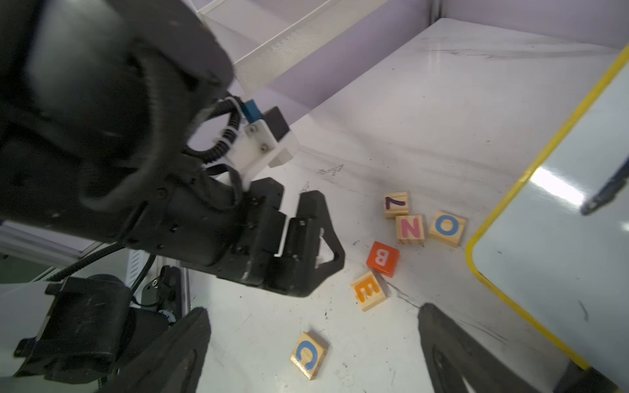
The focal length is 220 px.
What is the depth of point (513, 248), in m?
0.194
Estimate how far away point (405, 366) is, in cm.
21.3
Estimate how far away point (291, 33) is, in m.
0.286
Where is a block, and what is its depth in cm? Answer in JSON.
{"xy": [383, 258], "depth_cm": 25.9}
